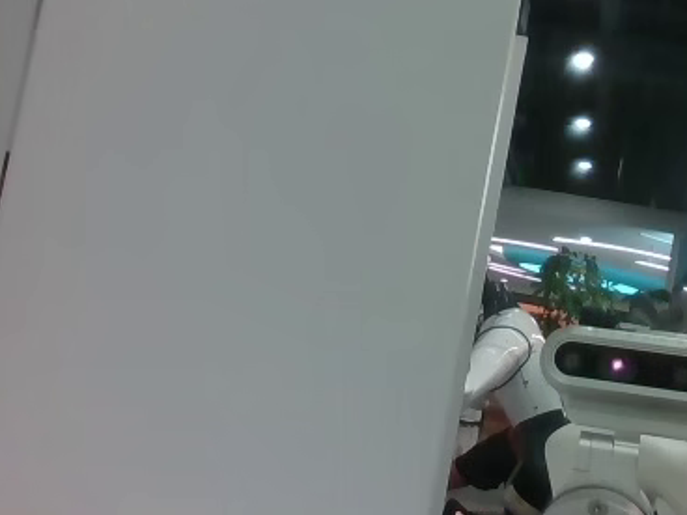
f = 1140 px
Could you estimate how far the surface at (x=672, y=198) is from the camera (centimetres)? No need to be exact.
Approximately 538 centimetres

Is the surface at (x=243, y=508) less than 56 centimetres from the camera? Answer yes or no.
No

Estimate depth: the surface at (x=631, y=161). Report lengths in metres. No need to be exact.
Approximately 5.41 metres

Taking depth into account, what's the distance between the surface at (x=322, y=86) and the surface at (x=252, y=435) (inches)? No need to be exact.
Approximately 11 inches

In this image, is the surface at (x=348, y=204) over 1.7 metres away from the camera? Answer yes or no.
No

